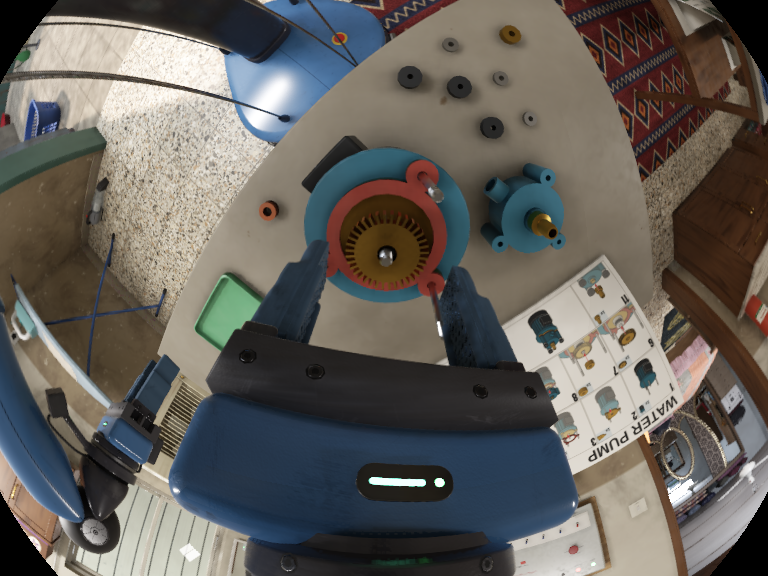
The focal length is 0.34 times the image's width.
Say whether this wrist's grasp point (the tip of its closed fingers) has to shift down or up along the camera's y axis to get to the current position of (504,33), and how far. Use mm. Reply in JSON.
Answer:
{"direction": "up", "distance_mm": 292}

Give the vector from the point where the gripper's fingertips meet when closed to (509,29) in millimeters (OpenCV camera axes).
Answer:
(147, -299, 22)

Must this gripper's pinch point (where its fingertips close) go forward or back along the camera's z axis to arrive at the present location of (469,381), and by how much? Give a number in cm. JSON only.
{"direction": "back", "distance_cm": 8.8}

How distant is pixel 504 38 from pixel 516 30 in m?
0.022

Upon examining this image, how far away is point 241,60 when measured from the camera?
0.541 m

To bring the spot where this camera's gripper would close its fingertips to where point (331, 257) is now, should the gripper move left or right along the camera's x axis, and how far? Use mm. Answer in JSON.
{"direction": "left", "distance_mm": 44}

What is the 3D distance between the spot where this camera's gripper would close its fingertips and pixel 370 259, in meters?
0.027

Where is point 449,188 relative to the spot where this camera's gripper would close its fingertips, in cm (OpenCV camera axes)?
(4.7, -6.6, 2.9)

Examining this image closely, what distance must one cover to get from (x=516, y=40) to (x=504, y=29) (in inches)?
0.78

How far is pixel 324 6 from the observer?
0.456 metres

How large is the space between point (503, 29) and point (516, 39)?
0.78 inches

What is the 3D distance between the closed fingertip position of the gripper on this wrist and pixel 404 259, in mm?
27

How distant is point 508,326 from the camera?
420 mm

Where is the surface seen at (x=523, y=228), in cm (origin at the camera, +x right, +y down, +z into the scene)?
(17.1, -7.3, 28.5)

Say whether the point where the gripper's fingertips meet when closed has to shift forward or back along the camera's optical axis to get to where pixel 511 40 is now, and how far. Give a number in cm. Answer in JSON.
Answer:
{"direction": "forward", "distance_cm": 3.1}

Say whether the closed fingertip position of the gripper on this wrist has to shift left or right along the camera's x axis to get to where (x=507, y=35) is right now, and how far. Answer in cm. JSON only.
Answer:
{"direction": "right", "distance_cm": 14.4}

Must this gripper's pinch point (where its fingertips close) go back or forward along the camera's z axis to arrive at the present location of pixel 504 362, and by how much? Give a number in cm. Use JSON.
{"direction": "back", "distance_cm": 6.8}

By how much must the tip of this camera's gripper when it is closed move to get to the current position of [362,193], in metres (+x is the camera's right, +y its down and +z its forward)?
(-0.017, -0.058, 0.023)

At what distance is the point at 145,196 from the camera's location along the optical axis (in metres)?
1.027

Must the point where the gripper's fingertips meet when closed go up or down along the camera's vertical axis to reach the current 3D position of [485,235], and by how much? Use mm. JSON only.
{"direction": "up", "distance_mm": 60}
